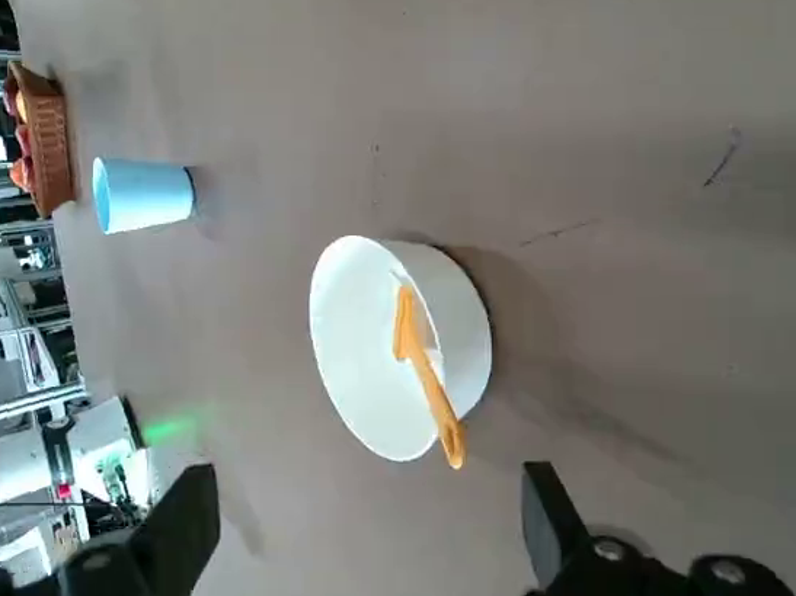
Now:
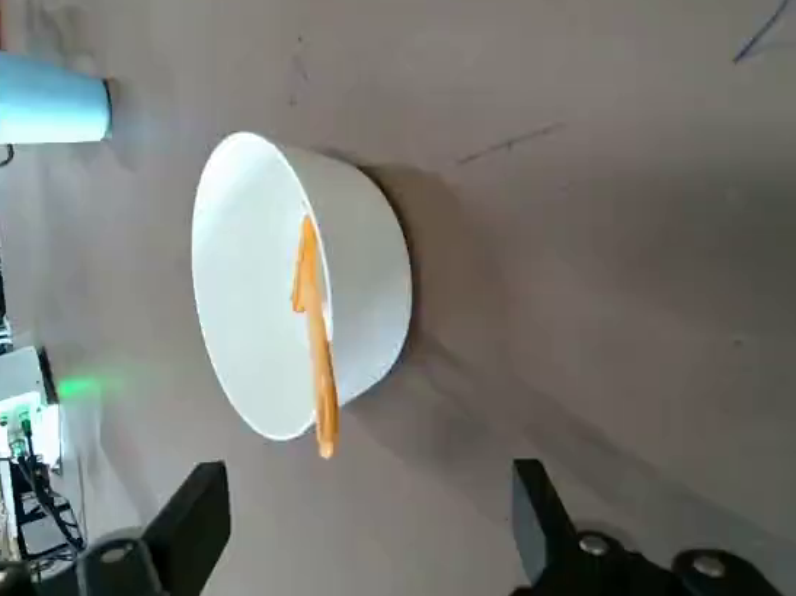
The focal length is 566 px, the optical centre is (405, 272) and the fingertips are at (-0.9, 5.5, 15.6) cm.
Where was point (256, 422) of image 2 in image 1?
[380, 448]
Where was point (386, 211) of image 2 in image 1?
[465, 281]
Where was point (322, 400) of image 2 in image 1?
[448, 430]
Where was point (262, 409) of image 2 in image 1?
[383, 438]
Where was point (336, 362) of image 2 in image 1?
[448, 400]
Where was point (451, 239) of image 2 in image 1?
[519, 301]
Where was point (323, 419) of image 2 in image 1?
[452, 443]
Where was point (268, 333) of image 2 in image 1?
[376, 378]
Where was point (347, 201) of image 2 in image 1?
[440, 279]
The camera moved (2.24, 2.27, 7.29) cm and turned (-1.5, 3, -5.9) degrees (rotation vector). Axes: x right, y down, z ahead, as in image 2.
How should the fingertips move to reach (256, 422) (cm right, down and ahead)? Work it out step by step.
In image 1: (380, 448)
Lens distortion: small
Without the rotation = (380, 448) rotated by (1.5, -3, 5.9) degrees = (333, 428)
Shift in x = 333 − 256 = 77 px
Pixels from centre = 333 − 405 = -72 px
Depth = (focal length × move right − pixels from centre × move ahead) / shift = (566 × 2.24 − (-72) × 7.29) / 77 = (1267.84 − (-524.88)) / 77 = 1792.72 / 77 = 23.3 cm
Right of the camera = (x − centre x) × depth / focal length = (256 − 405) × 23.3 / 566 = -6.1 cm
Down from the camera = (y − centre y) × depth / focal length = (422 − 272) × 23.3 / 566 = 6.2 cm
From the fingertips = (right, down, depth) − fingertips = (-6.1, 6.2, 23.3) − (-0.9, 5.5, 15.6) = (-5.2, 0.7, 7.7) cm
Between the fingers? no
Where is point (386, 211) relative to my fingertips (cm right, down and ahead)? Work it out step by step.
In image 1: (465, 281)
Lens distortion: small
Without the rotation = (465, 281) rotated by (1.5, -3, 5.9) degrees = (435, 271)
Shift in y = 271 − 211 = 60 px
Pixels from centre = 271 − 272 = -1 px
Depth = (focal length × move down − pixels from centre × move ahead) / shift = (566 × 2.27 − (-1) × 7.29) / 60 = (1284.82 − (-7.29)) / 60 = 1292.11 / 60 = 21.5 cm
Right of the camera = (x − centre x) × depth / focal length = (386 − 405) × 21.5 / 566 = -0.7 cm
Down from the camera = (y − centre y) × depth / focal length = (211 − 272) × 21.5 / 566 = -2.3 cm
From the fingertips = (right, down, depth) − fingertips = (-0.7, -2.3, 21.5) − (-0.9, 5.5, 15.6) = (0.2, -7.8, 5.9) cm
Between the fingers? no
